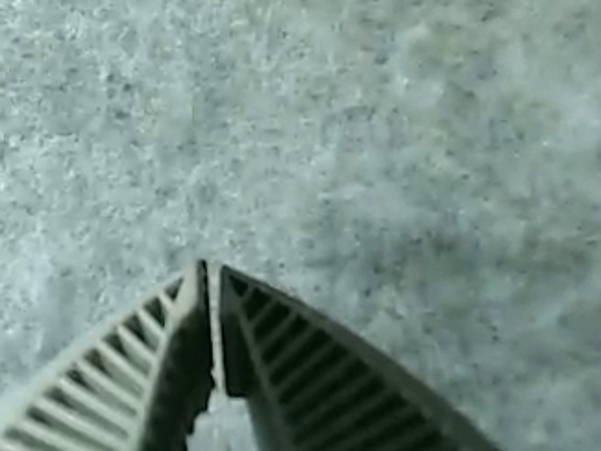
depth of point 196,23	18 centimetres
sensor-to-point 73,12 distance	19 centimetres
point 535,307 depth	15 centimetres
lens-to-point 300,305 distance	12 centimetres
